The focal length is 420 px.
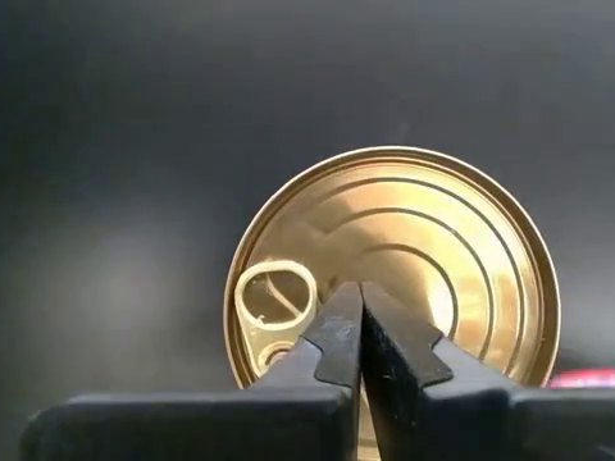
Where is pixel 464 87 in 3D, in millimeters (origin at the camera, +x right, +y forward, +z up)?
(52, 134, 47)

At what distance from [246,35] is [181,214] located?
6.1 centimetres

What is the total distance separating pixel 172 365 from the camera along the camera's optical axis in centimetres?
13.3

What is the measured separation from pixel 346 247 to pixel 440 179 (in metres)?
0.033

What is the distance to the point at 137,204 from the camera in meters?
0.133

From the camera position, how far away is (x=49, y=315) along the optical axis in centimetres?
13.4

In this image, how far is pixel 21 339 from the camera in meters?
0.132

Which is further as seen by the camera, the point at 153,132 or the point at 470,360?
the point at 153,132

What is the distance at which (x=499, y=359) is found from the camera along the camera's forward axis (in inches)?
4.50

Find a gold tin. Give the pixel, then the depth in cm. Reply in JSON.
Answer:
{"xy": [392, 261], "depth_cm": 11.8}

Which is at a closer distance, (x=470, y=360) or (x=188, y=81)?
(x=470, y=360)

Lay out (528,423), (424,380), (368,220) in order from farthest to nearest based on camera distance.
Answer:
(368,220)
(424,380)
(528,423)

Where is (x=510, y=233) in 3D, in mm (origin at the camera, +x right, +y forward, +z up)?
(58, 115, -1)

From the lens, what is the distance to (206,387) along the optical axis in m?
0.133

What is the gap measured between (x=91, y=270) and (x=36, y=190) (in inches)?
1.20

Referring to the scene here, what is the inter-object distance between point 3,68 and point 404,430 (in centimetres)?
15.3

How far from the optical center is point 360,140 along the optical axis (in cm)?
13.4

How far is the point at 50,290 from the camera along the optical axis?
13.3 centimetres
